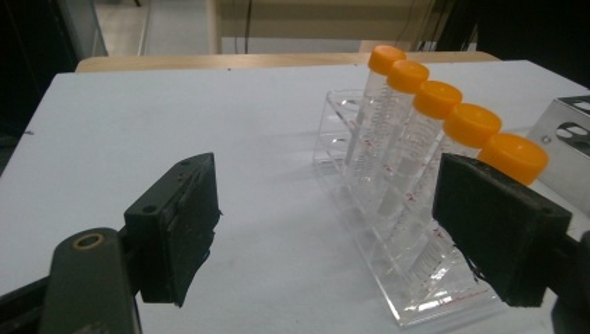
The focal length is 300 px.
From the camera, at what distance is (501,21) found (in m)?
1.288

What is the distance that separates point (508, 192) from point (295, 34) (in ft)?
5.474

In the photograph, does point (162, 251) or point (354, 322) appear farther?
point (354, 322)

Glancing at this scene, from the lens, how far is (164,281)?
2.63 inches

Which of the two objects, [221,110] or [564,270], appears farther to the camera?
[221,110]

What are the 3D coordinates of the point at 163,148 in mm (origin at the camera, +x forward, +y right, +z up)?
(274, -119, 17)

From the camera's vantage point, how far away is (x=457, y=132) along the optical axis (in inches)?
5.11

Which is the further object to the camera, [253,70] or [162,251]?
[253,70]

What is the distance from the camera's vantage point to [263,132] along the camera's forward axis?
31.1 centimetres

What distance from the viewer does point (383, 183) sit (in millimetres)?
181

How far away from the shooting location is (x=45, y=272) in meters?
0.177

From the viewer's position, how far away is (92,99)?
0.320 meters

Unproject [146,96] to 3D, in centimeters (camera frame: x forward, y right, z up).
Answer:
(33.6, -16.5, 7.9)

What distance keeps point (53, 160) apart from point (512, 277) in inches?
12.09

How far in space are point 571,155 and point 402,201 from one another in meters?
0.229

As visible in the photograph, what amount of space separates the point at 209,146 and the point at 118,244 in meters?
0.231

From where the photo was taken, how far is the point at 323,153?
29.6 cm

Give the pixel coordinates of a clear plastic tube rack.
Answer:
(400, 265)
